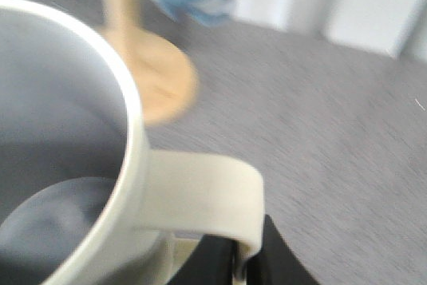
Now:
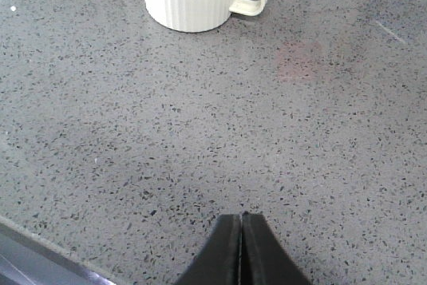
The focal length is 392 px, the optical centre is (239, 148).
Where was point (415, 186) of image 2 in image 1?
out of view
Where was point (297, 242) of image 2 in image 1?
out of view
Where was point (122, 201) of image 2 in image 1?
out of view
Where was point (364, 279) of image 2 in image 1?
out of view
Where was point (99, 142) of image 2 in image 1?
out of view
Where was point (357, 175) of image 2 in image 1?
out of view
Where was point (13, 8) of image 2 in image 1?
out of view
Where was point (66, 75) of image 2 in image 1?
out of view
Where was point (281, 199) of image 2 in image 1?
out of view
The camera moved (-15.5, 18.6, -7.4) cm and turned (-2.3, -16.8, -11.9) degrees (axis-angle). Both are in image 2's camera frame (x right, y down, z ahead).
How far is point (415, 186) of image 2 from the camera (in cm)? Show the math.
In image 1: out of view, so can't triangulate
Depth ≈ 26.1 cm
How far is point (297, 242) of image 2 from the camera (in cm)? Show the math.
In image 1: out of view, so can't triangulate
Depth ≈ 23.0 cm
